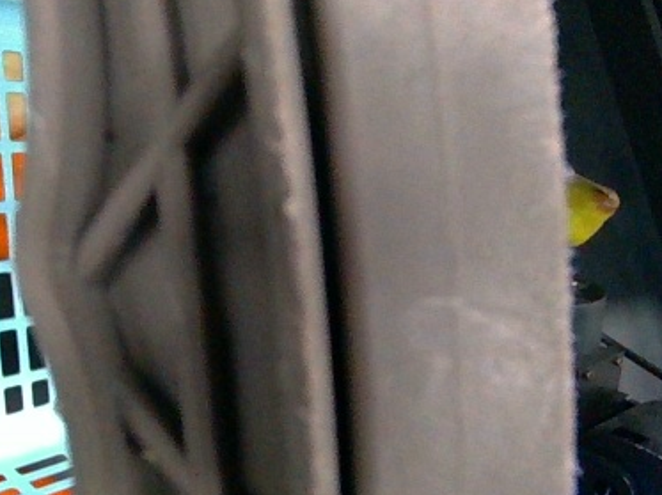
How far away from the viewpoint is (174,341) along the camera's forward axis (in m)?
0.072

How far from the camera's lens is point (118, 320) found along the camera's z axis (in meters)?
0.077

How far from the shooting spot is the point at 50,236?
75 mm

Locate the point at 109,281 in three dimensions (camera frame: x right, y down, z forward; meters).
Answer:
(-0.025, 0.004, 0.077)

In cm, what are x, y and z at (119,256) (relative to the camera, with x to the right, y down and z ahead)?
(-2.3, 0.1, 7.5)

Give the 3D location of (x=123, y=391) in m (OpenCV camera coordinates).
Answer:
(-0.023, 0.016, 0.075)

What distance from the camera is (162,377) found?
7.4cm

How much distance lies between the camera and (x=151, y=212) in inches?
2.90

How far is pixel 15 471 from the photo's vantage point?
30.2cm

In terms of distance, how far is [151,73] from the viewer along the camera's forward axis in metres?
0.071

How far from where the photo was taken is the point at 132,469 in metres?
0.076

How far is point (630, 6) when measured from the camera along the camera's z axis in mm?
910
